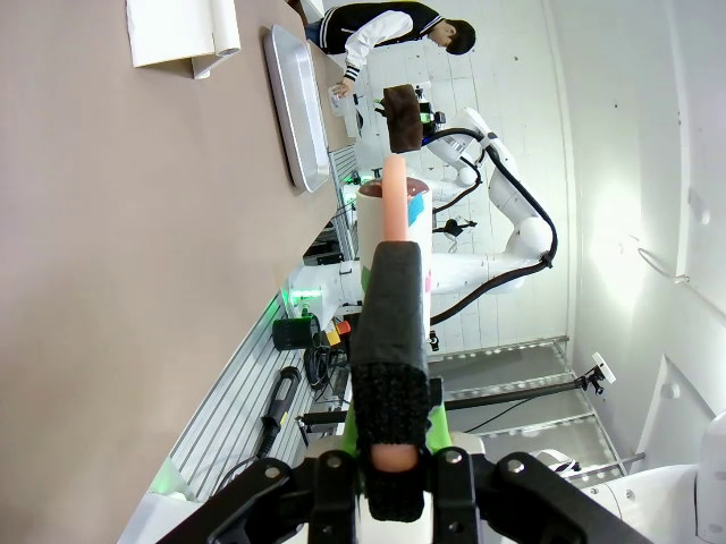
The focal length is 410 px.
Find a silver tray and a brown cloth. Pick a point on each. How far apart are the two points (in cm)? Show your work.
Silver tray: at (296, 84), depth: about 89.2 cm
Brown cloth: at (399, 101), depth: about 89.0 cm
Difference in the image plane: about 24.7 cm
Depth difference = 89.2 - 89.0 = 0.2 cm
Total distance = sqrt(difference in the image plane^2 + depth difference^2) = sqrt(24.7^2 + 0.2^2) = 24.7 cm
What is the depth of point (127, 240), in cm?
30.4
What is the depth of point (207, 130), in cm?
46.2
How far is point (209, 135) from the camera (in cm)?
46.8
